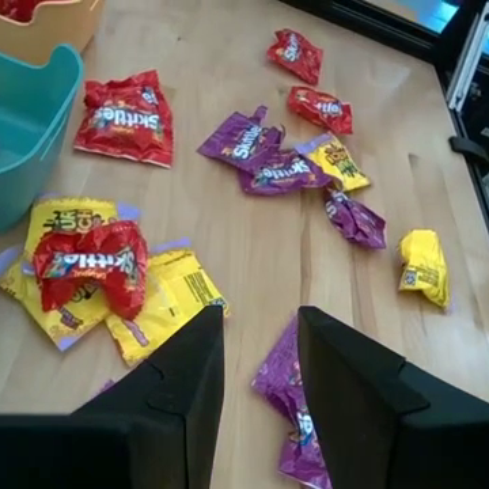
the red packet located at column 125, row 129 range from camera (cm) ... 37.1
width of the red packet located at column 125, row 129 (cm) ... 7.4
